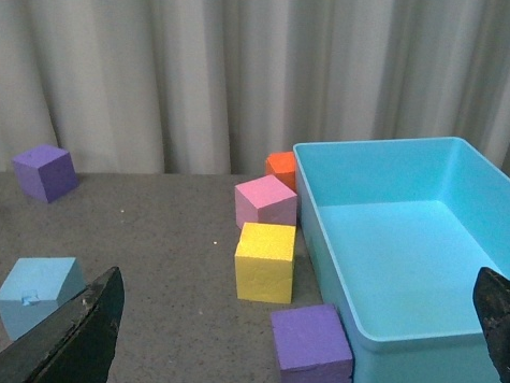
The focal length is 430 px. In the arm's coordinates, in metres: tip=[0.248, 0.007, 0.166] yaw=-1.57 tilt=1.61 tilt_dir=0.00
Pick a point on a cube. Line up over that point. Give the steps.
Cube: at (312, 349)
Going straight down, the gripper lands: below the picture
Offset right in the picture ≈ 0.033 m
Offset up in the picture ≈ 0.164 m
Picture right, in the arm's axes = (cos(yaw), sin(yaw)) = (cos(-1.57), sin(-1.57)) = (0.001, -1.000)
Picture up, in the arm's axes = (-sin(yaw), cos(yaw)) = (1.000, 0.001)
Move = offset right × picture right + offset up × picture up = 0.033 × (0.001, -1.000) + 0.164 × (1.000, 0.001) = (0.164, -0.033) m
Target = tip + move = (0.248, 0.007) + (0.164, -0.033) = (0.412, -0.026) m
Length of the move = √(0.164² + (-0.033)²) = 0.167 m
Already lined up (within 0.02 m)? 0.167 ≥ 0.02, so no
